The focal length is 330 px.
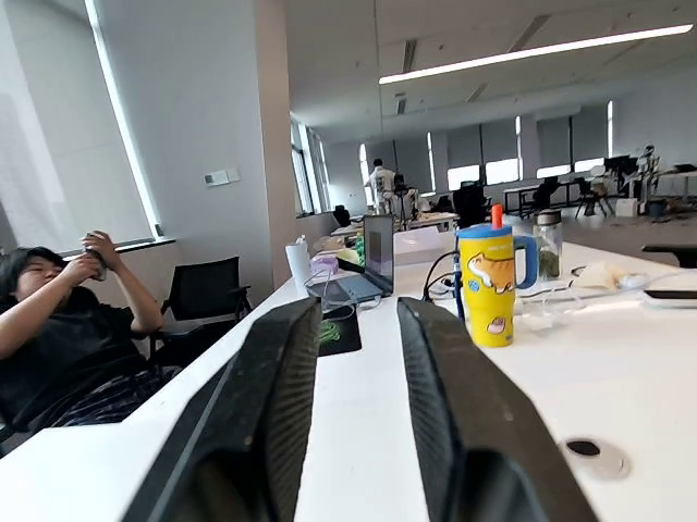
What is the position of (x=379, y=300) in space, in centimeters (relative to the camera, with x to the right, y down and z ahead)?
(6.8, 4.7, 94.6)

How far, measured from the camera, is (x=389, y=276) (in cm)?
99.4

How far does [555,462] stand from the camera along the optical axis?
0.048 m

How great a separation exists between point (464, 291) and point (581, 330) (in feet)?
0.672

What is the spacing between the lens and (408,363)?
0.080m

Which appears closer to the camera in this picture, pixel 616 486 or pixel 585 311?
pixel 616 486

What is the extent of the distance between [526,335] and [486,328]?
0.280ft

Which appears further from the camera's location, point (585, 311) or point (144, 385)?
point (144, 385)

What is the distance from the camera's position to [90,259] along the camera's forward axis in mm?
1138

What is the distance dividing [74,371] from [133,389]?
20.7cm

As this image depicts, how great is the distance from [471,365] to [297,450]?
0.127 ft

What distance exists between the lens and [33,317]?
3.190ft

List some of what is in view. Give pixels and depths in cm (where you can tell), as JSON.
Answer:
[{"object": "yellow cup", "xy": [491, 277], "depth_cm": 53.7}, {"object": "laptop", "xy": [369, 257]}, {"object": "metal cap", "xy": [589, 452], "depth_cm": 32.5}]

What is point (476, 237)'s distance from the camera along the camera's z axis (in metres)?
0.533

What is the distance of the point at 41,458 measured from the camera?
1.482 feet

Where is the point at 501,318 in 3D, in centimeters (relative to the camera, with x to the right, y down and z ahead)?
(24.4, 5.6, 55.3)

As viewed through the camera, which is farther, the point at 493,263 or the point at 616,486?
the point at 493,263

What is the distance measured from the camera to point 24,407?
2.985ft
